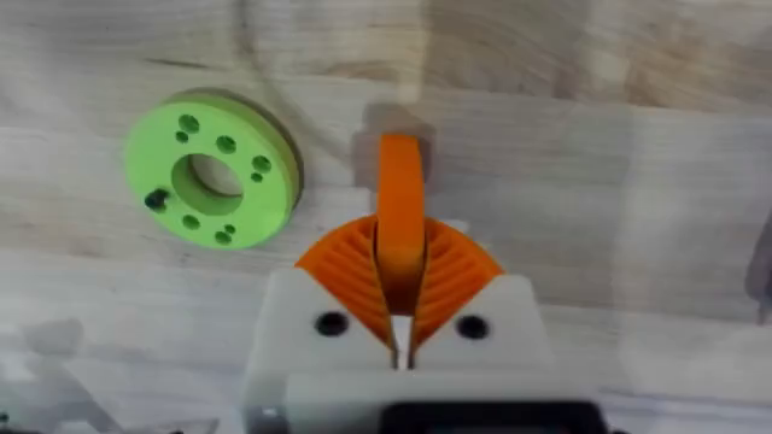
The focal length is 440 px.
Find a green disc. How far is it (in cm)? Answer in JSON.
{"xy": [202, 124], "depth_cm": 21.4}
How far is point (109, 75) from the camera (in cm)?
22.5
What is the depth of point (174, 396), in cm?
37.9
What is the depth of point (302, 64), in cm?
21.5
